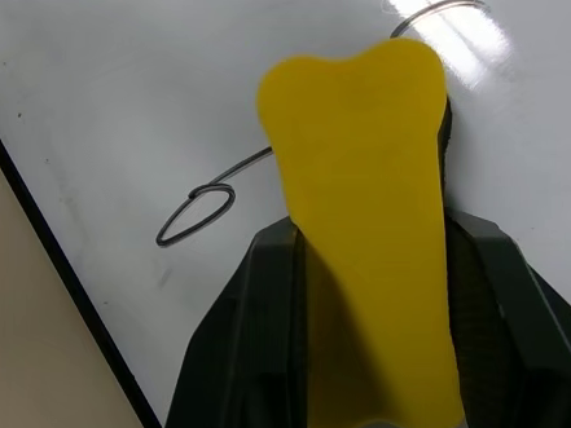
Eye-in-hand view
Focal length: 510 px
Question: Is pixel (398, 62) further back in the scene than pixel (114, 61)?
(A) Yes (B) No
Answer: B

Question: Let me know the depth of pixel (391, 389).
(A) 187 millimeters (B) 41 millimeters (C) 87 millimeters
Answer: C

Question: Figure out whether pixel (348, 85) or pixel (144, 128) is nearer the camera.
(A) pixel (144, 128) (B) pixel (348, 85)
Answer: B

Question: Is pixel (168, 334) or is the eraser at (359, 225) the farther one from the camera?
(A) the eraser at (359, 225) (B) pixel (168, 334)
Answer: B

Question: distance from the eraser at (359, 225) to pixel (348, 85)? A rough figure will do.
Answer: 24 millimeters

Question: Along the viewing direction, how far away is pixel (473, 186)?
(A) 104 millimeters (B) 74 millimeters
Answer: A

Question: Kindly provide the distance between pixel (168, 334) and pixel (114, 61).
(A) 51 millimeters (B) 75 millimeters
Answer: B

